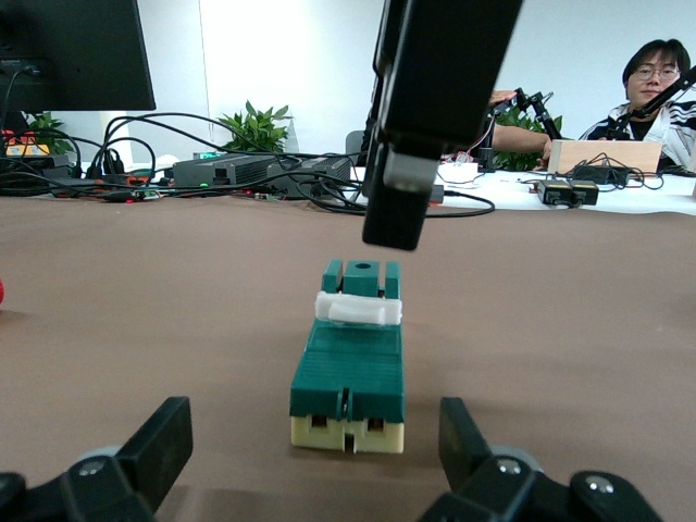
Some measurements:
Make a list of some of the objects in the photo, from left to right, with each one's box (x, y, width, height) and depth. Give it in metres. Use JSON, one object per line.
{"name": "black monitor", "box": [0, 0, 156, 112], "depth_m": 0.783}
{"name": "gray metal box", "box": [173, 153, 104, 35], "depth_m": 0.779}
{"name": "green plastic connector block", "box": [289, 260, 117, 192], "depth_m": 0.162}
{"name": "black power adapter", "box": [537, 179, 37, 28], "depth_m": 0.730}
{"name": "black power adapter", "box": [569, 165, 64, 22], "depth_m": 1.002}
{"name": "black power adapter", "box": [570, 179, 29, 28], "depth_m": 0.728}

